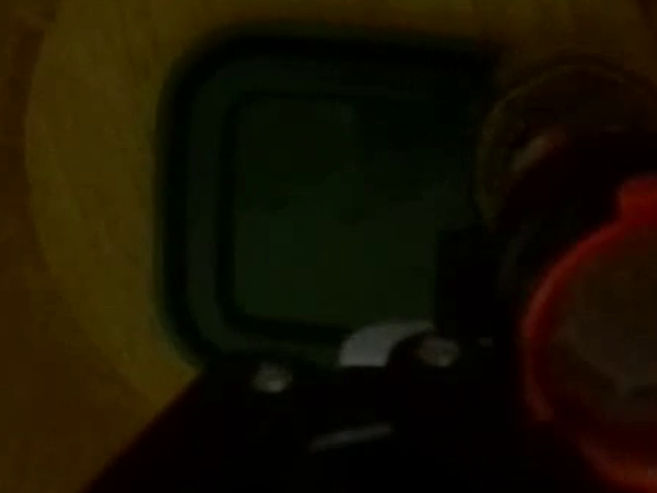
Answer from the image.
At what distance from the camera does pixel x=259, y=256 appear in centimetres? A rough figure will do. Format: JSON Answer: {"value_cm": 26}
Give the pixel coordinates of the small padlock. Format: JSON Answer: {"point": null}
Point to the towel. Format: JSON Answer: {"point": null}
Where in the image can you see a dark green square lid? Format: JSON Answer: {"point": [336, 199]}
